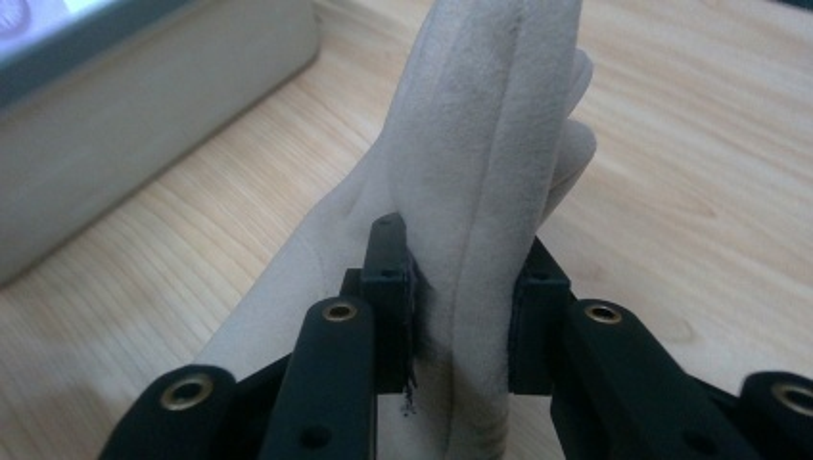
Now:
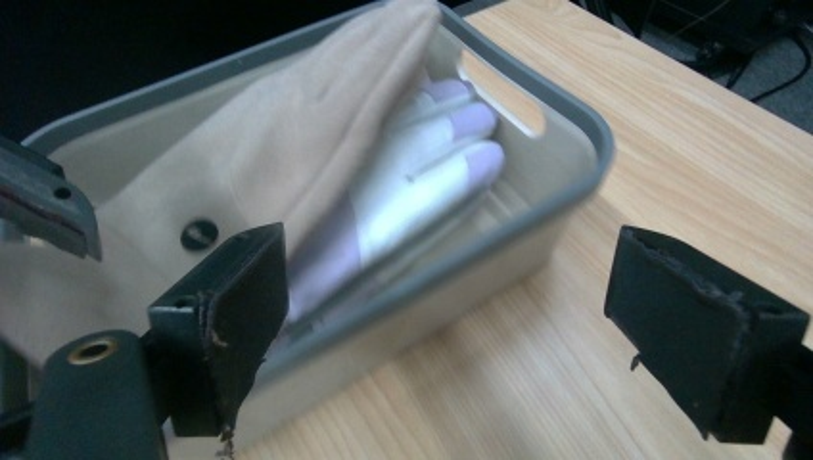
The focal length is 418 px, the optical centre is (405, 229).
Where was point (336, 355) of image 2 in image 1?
[64, 116]
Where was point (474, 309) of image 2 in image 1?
[251, 109]
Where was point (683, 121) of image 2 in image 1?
out of view
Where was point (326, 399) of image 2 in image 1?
[115, 208]
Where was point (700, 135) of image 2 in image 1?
out of view
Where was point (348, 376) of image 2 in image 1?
[120, 172]
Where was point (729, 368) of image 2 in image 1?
on the gripper
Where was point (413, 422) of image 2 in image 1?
[198, 201]
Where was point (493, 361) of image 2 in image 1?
[270, 140]
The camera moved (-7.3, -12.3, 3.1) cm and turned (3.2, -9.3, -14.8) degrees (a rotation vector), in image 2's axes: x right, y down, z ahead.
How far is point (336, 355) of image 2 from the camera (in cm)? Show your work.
Same point in image 1: (64, 116)
Lens distortion: small
With the camera's turn undone = (64, 116) rotated by (-3.2, 9.3, 14.8) degrees = (200, 85)
Disparity in y = 85 - 355 = -270 px
Pixels from centre = 85 - 229 = -144 px
Depth = (focal length * move down - pixels from centre * move ahead) / disparity = (418 * (-12.3) - (-144) * 3.1) / (-270) = (-5141.4 - (-446.4)) / (-270) = -4695 / (-270) = 17.4 cm
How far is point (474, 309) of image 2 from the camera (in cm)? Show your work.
Same point in image 1: (251, 109)
Lens distortion: small
With the camera's turn undone = (251, 109) rotated by (-3.2, 9.3, 14.8) degrees = (356, 113)
Disparity in y = 113 - 309 = -196 px
Pixels from centre = 113 - 229 = -116 px
Depth = (focal length * move down - pixels from centre * move ahead) / disparity = (418 * (-12.3) - (-116) * 3.1) / (-196) = (-5141.4 - (-359.6)) / (-196) = -4781.8 / (-196) = 24.4 cm
